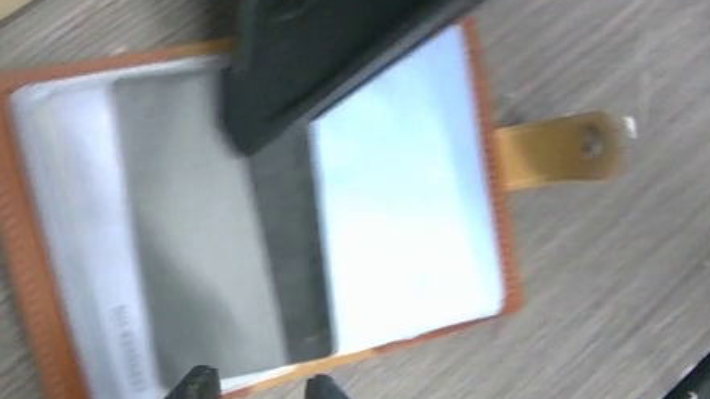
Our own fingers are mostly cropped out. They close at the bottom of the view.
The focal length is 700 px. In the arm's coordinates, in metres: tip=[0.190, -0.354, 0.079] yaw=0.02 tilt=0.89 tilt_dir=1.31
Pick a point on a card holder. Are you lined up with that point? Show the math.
Card holder: pixel (163, 227)
Where the gripper would land if lowered straight down: (191, 357)
Offset right in the image ≈ -0.008 m
Offset up in the image ≈ 0.039 m
Image right, in the arm's axes = (cos(yaw), sin(yaw)) = (cos(0.02), sin(0.02)) = (1.000, 0.020)
Image up, in the arm's axes = (-sin(yaw), cos(yaw)) = (-0.020, 1.000)
Move = offset right × image right + offset up × image up = -0.008 × (1.000, 0.020) + 0.039 × (-0.020, 1.000) = (-0.009, 0.039) m
Target = tip + move = (0.190, -0.354) + (-0.009, 0.039) = (0.181, -0.315) m
Length of the move = √((-0.009)² + 0.039²) = 0.040 m
Lined up (within 0.02 m)? 0.040 ≥ 0.02, so no
